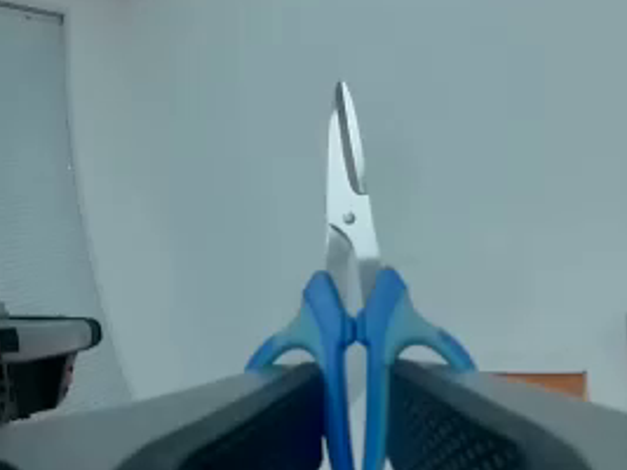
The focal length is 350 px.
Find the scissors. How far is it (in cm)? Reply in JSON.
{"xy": [386, 323], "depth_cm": 11.1}
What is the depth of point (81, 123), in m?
1.180
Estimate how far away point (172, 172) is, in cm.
129.8
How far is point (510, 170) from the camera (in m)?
0.771
